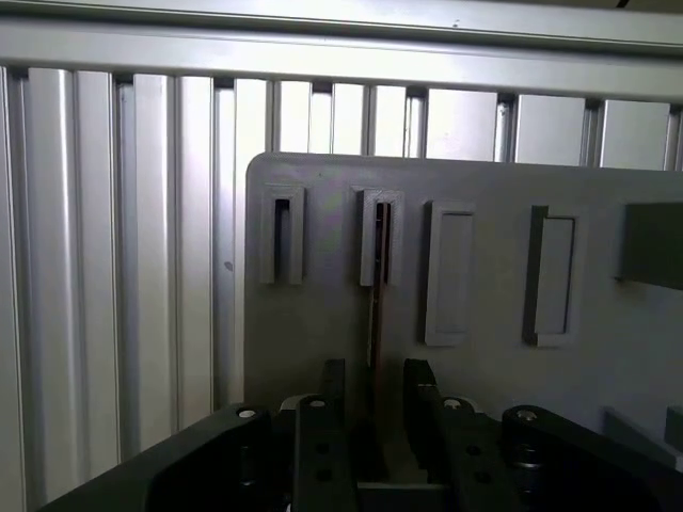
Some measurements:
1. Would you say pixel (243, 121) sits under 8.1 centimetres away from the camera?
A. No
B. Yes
A
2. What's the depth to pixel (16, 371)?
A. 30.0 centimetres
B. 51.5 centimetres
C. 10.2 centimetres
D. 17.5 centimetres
D
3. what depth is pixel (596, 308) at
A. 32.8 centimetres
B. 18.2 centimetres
B
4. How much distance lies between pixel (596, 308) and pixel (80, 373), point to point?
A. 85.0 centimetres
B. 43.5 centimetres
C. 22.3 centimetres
C
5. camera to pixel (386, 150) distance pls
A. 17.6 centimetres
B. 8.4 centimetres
A
